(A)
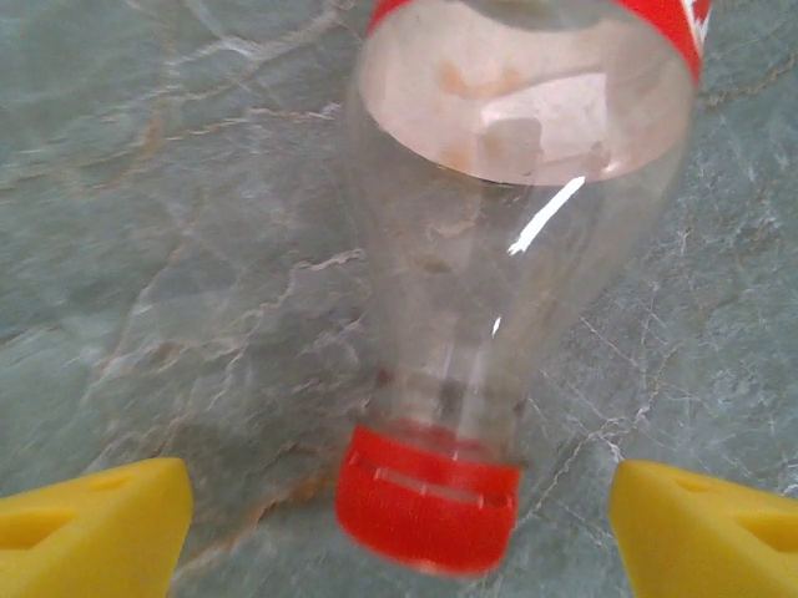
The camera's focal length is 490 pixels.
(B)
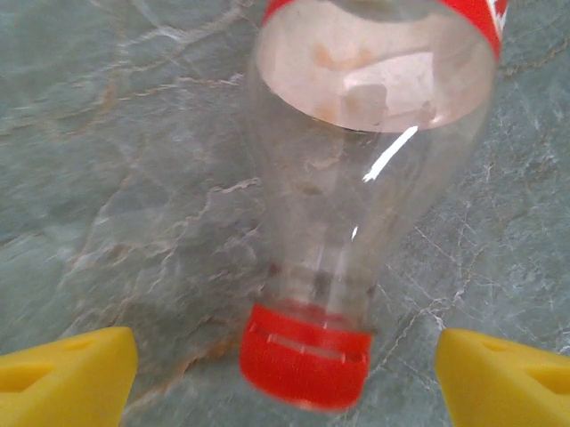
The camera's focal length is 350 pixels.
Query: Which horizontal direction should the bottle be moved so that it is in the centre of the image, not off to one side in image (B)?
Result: left
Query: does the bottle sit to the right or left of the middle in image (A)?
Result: right
